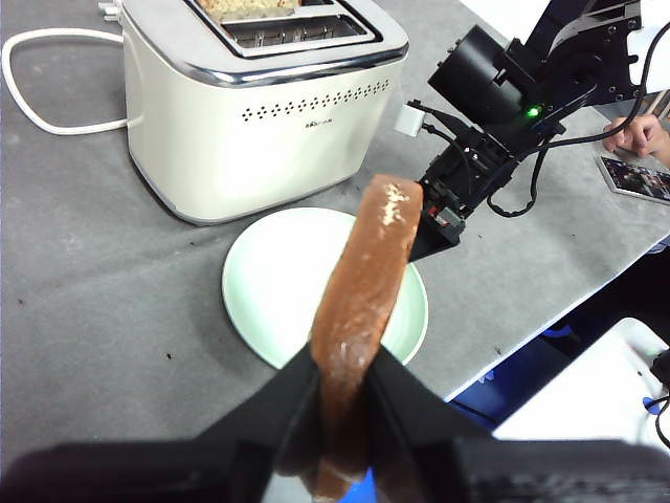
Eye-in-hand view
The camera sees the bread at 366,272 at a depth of 11.0 cm.
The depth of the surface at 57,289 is 40.3 cm.
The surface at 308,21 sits 44.4 cm from the camera.
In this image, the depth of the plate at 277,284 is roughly 46.3 cm.
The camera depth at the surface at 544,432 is 45.8 cm.
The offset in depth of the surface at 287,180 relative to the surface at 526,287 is -8.3 cm.
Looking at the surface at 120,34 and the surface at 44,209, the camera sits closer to the surface at 44,209.
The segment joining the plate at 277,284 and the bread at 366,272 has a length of 36.1 cm.
